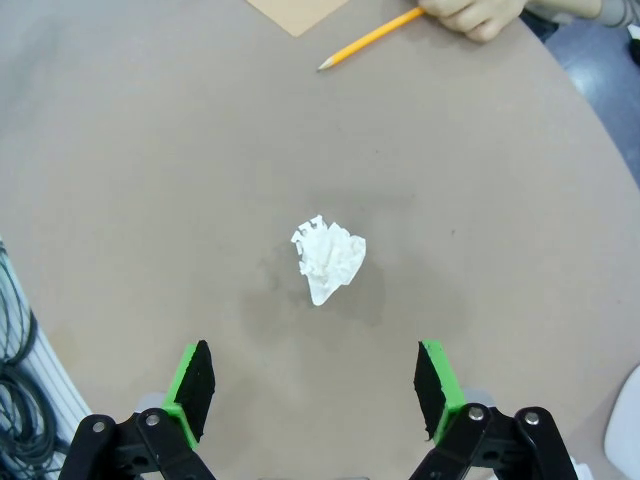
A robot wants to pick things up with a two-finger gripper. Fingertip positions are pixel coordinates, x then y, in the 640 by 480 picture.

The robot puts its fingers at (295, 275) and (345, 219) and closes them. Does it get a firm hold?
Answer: Yes

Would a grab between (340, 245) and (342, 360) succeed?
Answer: No

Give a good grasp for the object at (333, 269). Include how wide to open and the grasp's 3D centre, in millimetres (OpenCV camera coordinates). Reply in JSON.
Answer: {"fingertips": [[289, 268], [379, 249]], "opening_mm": 70, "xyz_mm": [11, 8, 275]}

